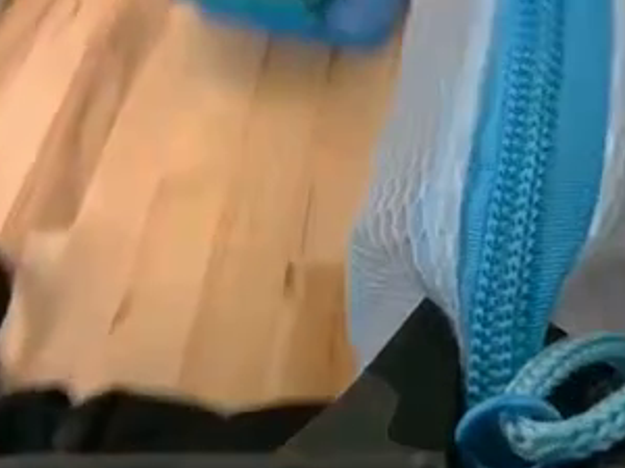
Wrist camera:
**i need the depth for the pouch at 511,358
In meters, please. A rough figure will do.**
0.08 meters.

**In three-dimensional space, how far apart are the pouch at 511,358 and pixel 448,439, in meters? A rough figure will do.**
0.02 meters.

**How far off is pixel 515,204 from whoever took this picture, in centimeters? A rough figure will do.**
9 centimeters.

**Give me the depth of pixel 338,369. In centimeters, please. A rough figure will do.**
35 centimeters.

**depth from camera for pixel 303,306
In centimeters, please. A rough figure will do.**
37 centimeters.

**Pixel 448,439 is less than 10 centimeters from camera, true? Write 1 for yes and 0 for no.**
1

